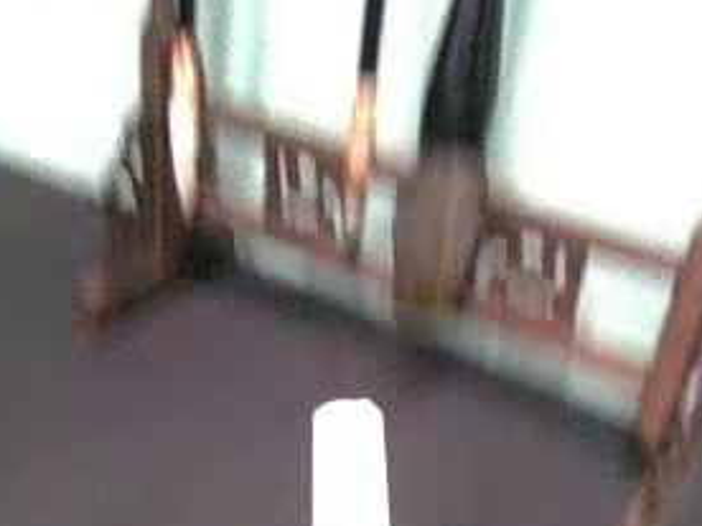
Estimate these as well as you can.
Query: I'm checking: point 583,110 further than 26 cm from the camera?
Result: Yes.
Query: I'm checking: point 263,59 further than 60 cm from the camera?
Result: No.
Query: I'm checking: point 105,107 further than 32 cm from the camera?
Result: Yes.
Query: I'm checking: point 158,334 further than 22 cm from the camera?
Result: Yes.
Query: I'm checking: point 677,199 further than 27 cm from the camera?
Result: Yes.
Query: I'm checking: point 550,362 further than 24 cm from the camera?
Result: Yes.
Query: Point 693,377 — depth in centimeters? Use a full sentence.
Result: From the viewpoint of this photo, point 693,377 is 33.0 cm away.
